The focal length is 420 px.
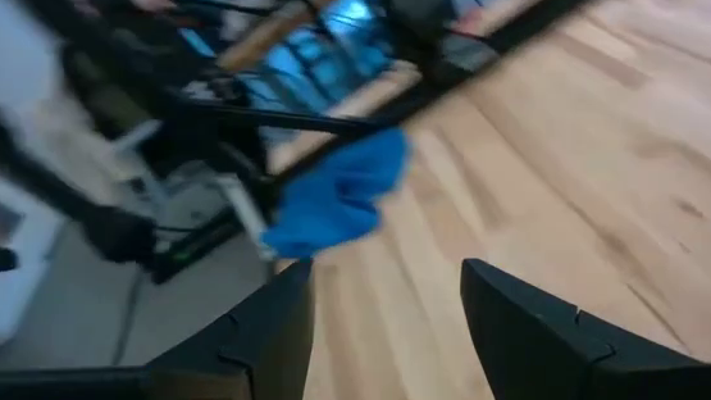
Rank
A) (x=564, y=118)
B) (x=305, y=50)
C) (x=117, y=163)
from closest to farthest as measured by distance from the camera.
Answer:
(x=564, y=118) < (x=117, y=163) < (x=305, y=50)

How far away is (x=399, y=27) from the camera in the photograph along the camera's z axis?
59.8cm

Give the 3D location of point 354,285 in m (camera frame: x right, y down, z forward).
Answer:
(-0.002, 0.108, 0.529)

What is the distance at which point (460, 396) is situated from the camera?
0.373 meters

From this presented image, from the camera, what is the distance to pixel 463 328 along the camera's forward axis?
0.412m

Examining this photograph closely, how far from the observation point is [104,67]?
1.750 feet

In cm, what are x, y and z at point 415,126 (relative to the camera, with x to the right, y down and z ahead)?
(9.7, -11.8, 67.3)

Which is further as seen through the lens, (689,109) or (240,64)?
(240,64)

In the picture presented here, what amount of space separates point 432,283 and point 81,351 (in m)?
2.631

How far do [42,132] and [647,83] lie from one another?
2.251 metres

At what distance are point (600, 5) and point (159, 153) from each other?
2.008 meters

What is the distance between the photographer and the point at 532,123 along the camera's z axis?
1.762ft

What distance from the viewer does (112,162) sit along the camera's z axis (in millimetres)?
2045

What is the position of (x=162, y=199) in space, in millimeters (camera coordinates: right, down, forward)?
(-1021, -3, 2212)

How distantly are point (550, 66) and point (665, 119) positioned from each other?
19.2 cm

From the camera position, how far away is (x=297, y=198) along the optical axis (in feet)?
2.240

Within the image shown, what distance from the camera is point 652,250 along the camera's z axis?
36.1 cm

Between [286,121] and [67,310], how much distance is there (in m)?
2.978

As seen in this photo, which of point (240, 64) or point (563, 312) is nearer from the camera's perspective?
point (563, 312)

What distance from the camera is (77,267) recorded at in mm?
3219

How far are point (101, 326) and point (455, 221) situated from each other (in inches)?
102.60

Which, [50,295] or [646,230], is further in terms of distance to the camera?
[50,295]

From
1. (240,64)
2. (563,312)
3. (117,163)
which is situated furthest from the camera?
(117,163)
